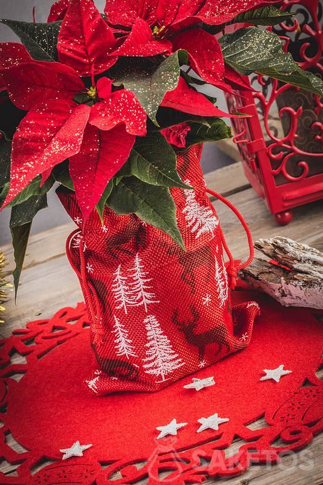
Going straight from the white felt star seen at (x=275, y=373) to the red burlap sack seen at (x=156, y=291) covers 11 centimetres.
The white felt star seen at (x=275, y=373) appears at a camera distance of 64 centimetres.
Going straight from the green poinsettia leaf seen at (x=23, y=231) to the glittery red petal seen at (x=45, y=140) covers 11 centimetres.
The depth at the point at (x=85, y=187) is 55 centimetres.
